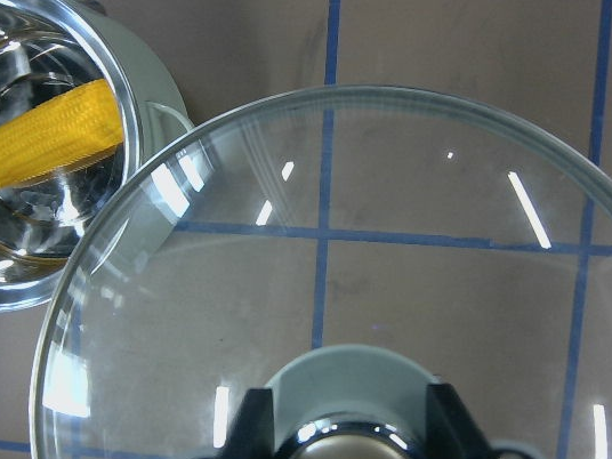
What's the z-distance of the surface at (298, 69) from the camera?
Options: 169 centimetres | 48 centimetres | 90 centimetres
48 centimetres
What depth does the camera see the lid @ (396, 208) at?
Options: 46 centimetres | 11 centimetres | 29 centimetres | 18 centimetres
46 centimetres
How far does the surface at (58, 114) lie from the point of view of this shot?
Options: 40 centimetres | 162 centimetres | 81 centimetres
40 centimetres
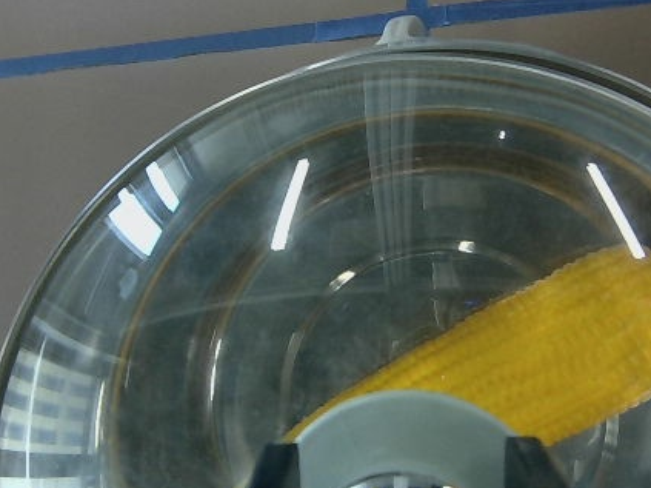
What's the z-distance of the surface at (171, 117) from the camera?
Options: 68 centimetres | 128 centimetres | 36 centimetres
36 centimetres
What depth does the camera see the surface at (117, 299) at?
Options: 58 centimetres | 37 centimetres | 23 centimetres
23 centimetres
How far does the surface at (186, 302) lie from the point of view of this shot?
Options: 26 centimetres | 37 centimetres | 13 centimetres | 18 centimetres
26 centimetres
